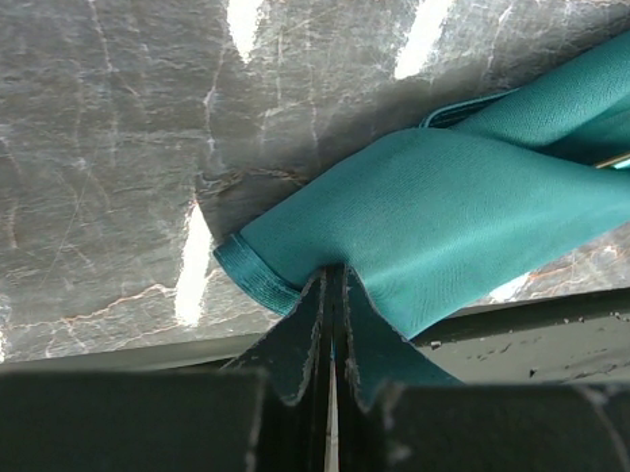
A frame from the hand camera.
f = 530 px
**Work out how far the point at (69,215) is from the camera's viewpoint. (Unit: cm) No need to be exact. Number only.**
13

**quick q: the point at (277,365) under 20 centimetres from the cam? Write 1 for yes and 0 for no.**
1

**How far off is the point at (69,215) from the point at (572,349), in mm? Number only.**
290

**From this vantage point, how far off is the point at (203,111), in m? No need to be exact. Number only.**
0.12

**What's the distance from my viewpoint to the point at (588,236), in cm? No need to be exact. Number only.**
19

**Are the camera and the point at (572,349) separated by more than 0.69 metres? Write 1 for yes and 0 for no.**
0

